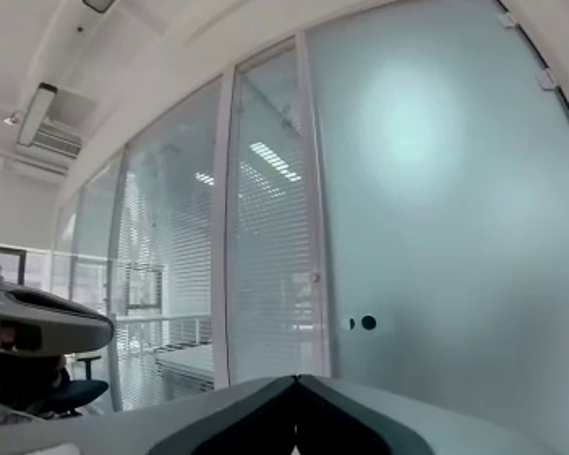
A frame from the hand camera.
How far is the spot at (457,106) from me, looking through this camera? 62.5 centimeters
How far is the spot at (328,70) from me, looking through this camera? 90.5 centimeters
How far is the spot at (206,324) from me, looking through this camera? 93.3 centimeters
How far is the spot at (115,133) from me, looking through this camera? 194.4 centimeters
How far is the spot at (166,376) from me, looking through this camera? 101.5 centimeters
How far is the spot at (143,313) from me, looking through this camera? 118.5 centimeters
